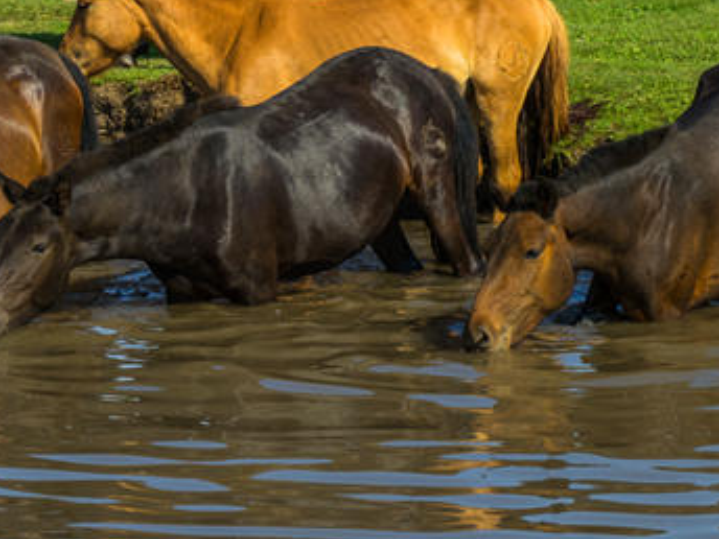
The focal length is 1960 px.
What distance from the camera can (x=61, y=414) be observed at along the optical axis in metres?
8.53

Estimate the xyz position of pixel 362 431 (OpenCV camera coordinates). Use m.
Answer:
(0.02, 0.66, 8.03)

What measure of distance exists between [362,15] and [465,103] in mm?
1204

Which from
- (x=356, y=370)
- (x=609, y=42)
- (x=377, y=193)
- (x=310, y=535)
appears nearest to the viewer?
(x=310, y=535)

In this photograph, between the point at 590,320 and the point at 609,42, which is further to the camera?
the point at 609,42

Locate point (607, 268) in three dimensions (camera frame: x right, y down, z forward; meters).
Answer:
(1.25, 0.00, 9.88)

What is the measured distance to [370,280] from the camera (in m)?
11.5

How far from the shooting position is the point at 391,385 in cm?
887

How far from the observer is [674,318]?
33.1 ft

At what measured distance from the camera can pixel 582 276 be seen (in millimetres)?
11499

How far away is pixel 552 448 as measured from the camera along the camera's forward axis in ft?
25.2

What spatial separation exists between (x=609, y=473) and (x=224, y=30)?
612 cm

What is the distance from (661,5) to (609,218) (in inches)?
398

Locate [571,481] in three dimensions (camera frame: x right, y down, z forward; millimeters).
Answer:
(770, 771, 7130)

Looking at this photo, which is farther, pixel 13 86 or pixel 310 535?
pixel 13 86

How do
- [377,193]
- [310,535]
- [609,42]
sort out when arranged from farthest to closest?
[609,42] → [377,193] → [310,535]

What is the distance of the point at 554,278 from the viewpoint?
9593mm

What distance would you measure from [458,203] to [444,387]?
2.80 metres

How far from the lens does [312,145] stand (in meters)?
10.8

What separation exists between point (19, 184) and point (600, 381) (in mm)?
3943

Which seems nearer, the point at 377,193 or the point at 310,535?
the point at 310,535

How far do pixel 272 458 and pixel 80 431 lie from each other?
1012 mm

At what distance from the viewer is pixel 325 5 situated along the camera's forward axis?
12.6 meters
